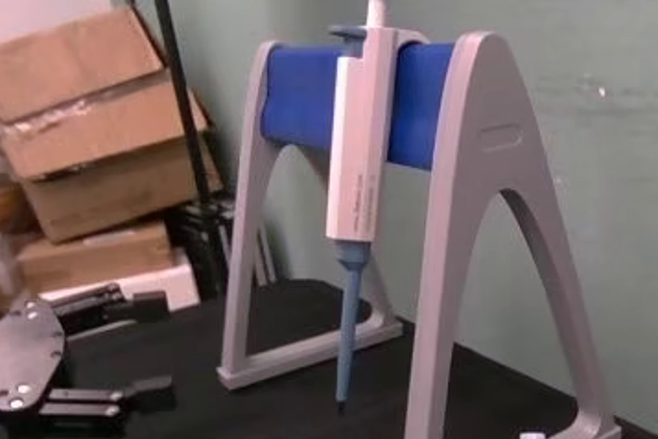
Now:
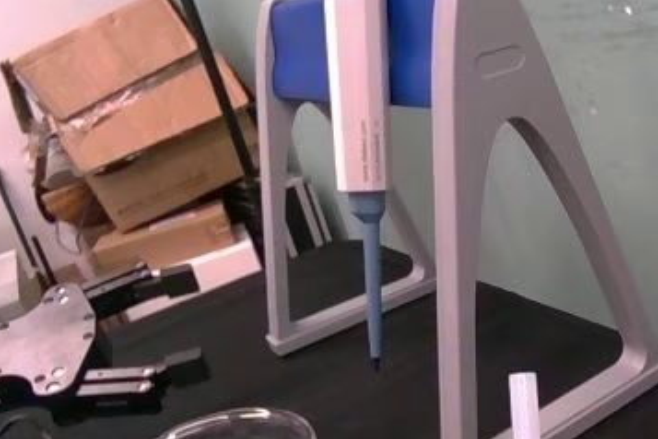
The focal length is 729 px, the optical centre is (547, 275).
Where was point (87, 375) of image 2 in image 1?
[52, 394]
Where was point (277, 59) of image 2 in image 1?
[269, 101]
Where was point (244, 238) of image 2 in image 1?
[182, 263]
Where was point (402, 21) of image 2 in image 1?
[410, 87]
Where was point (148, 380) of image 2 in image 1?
[116, 405]
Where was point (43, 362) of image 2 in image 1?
[6, 376]
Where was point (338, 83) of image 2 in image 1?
[341, 137]
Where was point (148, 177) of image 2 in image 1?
[90, 191]
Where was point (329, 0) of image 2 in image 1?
[342, 59]
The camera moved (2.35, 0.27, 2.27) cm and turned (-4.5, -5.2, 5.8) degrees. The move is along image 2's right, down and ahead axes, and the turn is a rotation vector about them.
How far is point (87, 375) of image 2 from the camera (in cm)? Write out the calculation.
Same point in image 1: (52, 394)
Lens distortion: small
Without the rotation = (52, 394) rotated by (4.5, 5.2, -5.8) degrees = (159, 374)
Parallax in x = 159 - 87 = 72 px
Pixels from centre = 159 - 547 = -388 px
Depth = (focal length * move right - pixels from centre * move ahead) / parallax = (729 * 2.35 - (-388) * 2.27) / 72 = (1713.15 - (-880.76)) / 72 = 2593.91 / 72 = 36.0 cm
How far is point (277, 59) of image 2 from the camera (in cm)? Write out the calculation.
Same point in image 1: (269, 101)
Lens distortion: small
Without the rotation = (269, 101) rotated by (4.5, 5.2, -5.8) degrees = (319, 71)
Parallax in x = 319 - 277 = 42 px
Pixels from centre = 319 - 547 = -228 px
Depth = (focal length * move right - pixels from centre * move ahead) / parallax = (729 * 2.35 - (-228) * 2.27) / 42 = (1713.15 - (-517.56)) / 42 = 2230.71 / 42 = 53.1 cm
